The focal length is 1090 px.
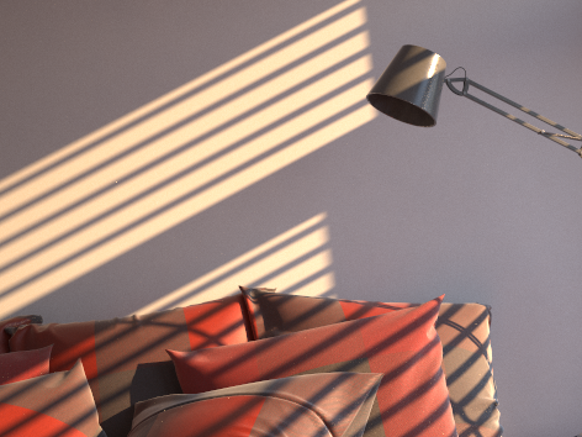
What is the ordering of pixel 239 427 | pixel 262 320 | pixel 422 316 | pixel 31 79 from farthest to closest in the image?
pixel 31 79 > pixel 262 320 > pixel 422 316 > pixel 239 427

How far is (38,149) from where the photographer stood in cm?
333

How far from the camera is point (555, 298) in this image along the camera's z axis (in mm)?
3393

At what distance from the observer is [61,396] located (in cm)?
273

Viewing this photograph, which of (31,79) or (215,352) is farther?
(31,79)

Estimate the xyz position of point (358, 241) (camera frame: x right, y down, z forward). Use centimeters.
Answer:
(21, 7, 337)

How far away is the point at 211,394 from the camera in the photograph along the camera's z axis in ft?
8.38

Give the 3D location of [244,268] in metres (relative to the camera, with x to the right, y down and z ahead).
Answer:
(-0.14, 0.15, 3.35)

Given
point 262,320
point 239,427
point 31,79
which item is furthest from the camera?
point 31,79

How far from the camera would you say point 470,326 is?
123 inches

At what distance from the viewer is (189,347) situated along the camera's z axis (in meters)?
2.98

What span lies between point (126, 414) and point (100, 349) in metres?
0.22

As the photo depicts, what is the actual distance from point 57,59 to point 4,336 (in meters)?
0.84

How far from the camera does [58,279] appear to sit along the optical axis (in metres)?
3.32

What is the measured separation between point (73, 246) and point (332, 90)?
91 centimetres

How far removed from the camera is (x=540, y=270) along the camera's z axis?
3393 mm

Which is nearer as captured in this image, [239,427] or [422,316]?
[239,427]

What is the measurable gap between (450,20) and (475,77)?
19cm

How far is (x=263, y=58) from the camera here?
3367 mm

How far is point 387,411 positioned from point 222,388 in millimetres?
442

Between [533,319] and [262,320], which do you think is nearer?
[262,320]

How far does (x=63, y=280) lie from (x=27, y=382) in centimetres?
58

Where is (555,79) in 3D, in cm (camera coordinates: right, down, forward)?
(82, -43, 341)
